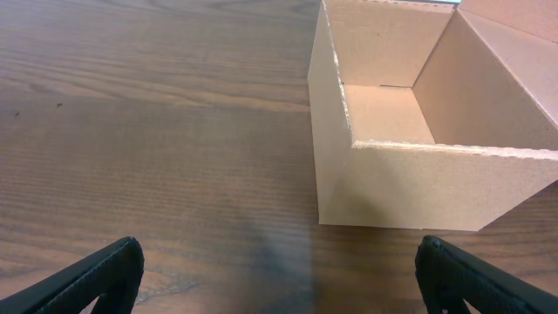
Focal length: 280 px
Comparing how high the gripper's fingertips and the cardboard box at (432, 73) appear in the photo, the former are lower.
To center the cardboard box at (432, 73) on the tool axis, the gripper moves 0.171 meters to the right and 0.025 meters up.
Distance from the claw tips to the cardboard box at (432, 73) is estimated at 0.303 meters.
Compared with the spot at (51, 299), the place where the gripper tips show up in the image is higher.
